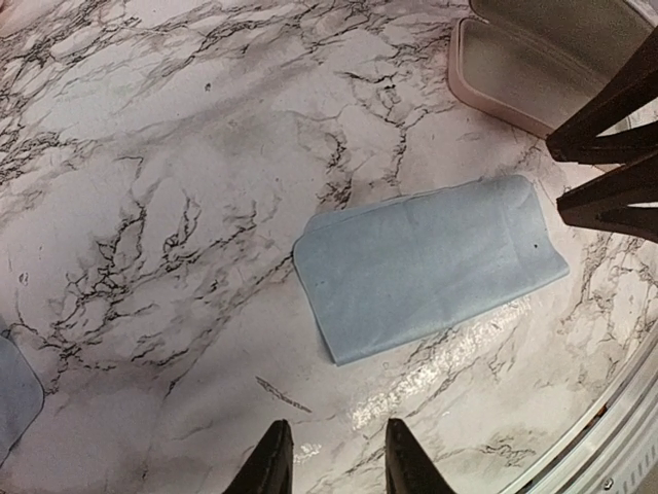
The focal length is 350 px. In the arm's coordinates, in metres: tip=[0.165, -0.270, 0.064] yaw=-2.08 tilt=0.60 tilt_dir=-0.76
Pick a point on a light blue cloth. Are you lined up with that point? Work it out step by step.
Light blue cloth: at (398, 270)
Where the gripper would land, going straight down: (318, 390)
Error right in the picture ≈ 0.039 m
Error up in the picture ≈ 0.055 m
Picture right, in the arm's axes = (cos(yaw), sin(yaw)) = (cos(-2.08), sin(-2.08)) = (-0.487, -0.873)
Picture up, in the arm's axes = (-sin(yaw), cos(yaw)) = (0.873, -0.487)
Move = error right * picture right + error up * picture up = 0.039 * (-0.487, -0.873) + 0.055 * (0.873, -0.487) = (0.029, -0.061) m
New position = tip + move = (0.165, -0.270) + (0.029, -0.061) = (0.194, -0.331) m
Length of the move = sqrt(0.029^2 + (-0.061)^2) = 0.068 m
Lined up (within 0.02 m)? 0.068 >= 0.02, so no
